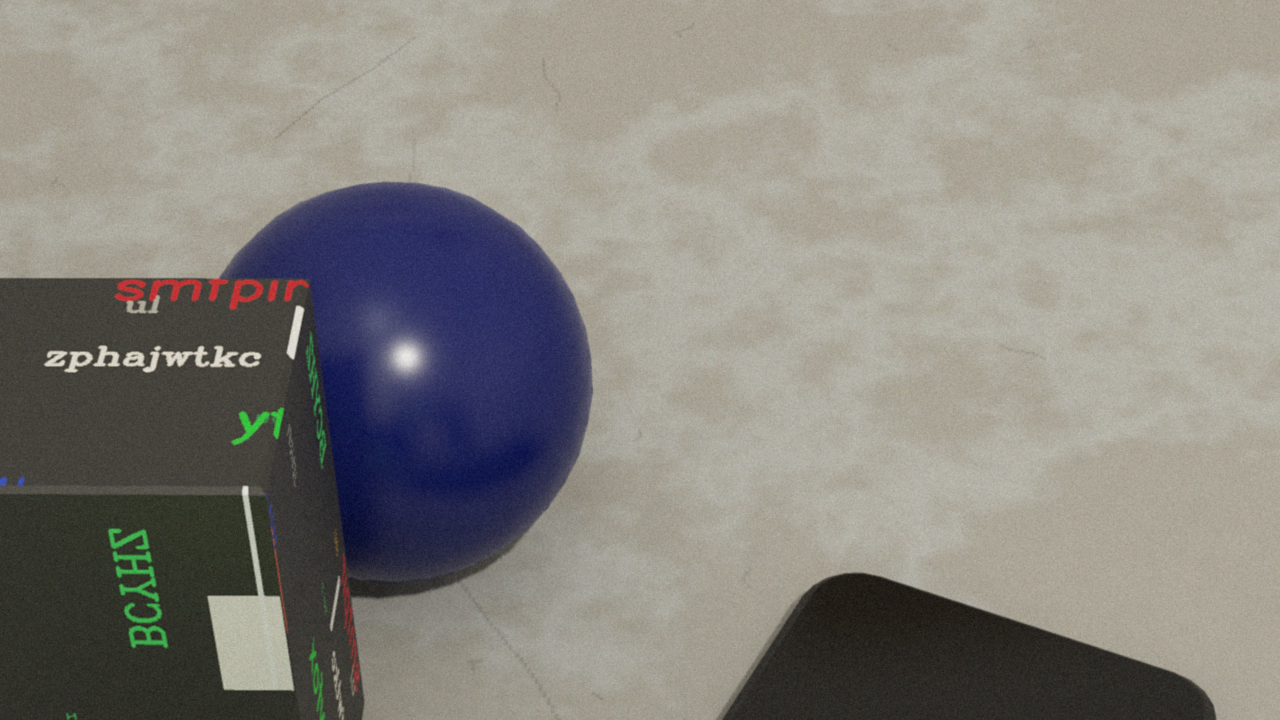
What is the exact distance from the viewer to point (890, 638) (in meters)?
0.464

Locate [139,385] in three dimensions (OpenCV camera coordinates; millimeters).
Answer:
(-68, 3, 392)

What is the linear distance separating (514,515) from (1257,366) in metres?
0.149

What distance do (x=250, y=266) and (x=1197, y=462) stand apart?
0.171 m

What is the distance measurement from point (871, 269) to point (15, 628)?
21.2 cm

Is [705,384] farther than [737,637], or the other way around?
[705,384]

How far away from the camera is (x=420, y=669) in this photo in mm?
473

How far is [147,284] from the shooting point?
409 millimetres

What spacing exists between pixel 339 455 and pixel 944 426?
0.403 ft

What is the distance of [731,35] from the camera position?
24.18 inches

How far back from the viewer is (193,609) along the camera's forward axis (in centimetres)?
39.0

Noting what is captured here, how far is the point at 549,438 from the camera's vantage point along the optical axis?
0.460 metres

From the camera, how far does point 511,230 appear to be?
0.468 meters

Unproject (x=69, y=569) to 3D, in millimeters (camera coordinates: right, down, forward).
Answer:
(-77, 28, 386)

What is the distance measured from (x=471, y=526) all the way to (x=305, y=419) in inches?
2.30

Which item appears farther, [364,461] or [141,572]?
[364,461]

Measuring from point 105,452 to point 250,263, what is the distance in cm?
8.5

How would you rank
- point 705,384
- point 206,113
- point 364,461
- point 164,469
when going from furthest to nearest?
point 206,113 → point 705,384 → point 364,461 → point 164,469

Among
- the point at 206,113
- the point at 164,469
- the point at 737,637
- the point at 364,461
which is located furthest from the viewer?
the point at 206,113

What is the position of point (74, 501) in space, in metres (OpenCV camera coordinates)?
(-0.074, 0.019, 0.377)

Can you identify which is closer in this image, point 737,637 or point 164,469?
point 164,469

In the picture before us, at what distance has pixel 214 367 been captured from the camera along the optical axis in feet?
1.294

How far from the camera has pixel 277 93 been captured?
0.602 meters
